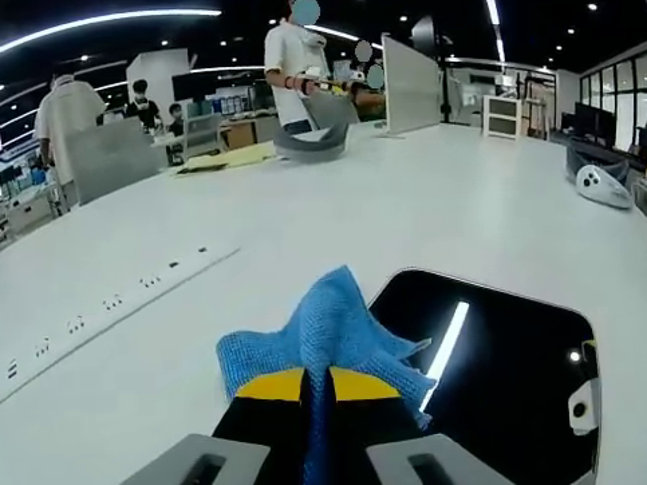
- which farther the surface at <295, 296> or the surface at <343, 32>: the surface at <343, 32>
- camera depth of the surface at <490, 83>: 4526 mm
- camera range to the surface at <429, 71>: 1145 mm
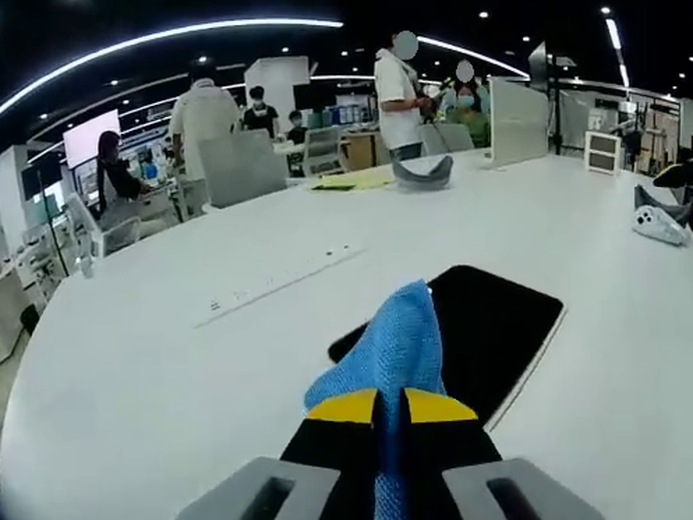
- which farther the surface at <425, 304> or the surface at <184, 163>: the surface at <184, 163>
- camera depth of the surface at <573, 331>: 231 mm
- camera range to the surface at <529, 240>: 423 mm
